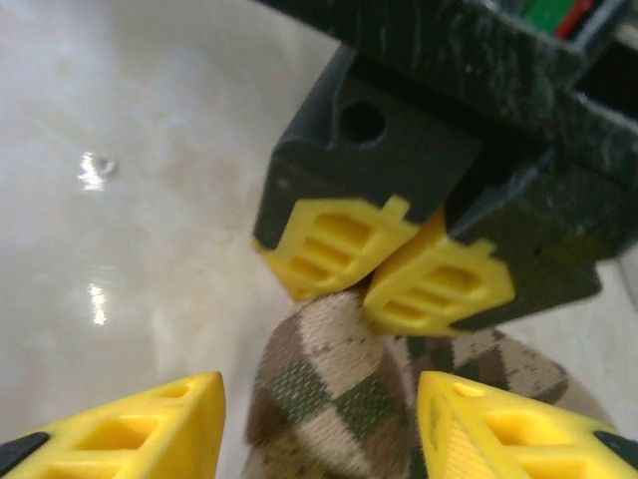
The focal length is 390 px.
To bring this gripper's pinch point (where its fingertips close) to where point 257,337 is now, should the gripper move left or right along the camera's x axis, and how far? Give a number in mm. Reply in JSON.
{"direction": "left", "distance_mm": 20}

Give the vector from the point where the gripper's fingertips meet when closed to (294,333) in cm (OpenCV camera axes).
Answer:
(-0.7, -1.3, 0.4)

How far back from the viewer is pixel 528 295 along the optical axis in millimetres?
65

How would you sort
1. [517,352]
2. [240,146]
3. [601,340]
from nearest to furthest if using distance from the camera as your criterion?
[240,146] < [517,352] < [601,340]

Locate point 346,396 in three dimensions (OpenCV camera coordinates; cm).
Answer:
(0.6, 3.5, 9.0)

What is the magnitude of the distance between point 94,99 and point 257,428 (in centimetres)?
10.5

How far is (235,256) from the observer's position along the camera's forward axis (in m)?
0.128

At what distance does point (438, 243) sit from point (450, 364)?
0.102 meters

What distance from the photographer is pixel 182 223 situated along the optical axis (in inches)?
4.78

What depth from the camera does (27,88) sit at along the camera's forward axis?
108 millimetres

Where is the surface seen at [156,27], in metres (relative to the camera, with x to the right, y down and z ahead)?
(-0.056, -0.074, 0.133)

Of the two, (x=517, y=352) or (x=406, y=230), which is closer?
(x=406, y=230)

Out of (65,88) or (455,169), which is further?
(65,88)

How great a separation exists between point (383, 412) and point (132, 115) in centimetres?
11.2

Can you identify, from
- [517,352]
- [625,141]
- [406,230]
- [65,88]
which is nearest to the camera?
[625,141]

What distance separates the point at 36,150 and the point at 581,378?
0.882 feet

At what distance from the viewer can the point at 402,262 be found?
0.240 feet

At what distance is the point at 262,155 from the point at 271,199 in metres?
0.082

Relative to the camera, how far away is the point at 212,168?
0.131 meters

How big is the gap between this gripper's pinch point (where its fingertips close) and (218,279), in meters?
0.050

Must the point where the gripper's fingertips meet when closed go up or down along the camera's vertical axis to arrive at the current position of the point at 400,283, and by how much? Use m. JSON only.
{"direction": "up", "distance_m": 0.027}

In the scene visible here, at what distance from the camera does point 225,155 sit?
135mm

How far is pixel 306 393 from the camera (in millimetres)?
90

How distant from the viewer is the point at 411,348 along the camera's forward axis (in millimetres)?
141

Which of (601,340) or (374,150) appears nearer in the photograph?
(374,150)

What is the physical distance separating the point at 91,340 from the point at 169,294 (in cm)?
2.3

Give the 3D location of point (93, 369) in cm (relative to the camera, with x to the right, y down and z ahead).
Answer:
(-5.8, 3.2, 9.9)
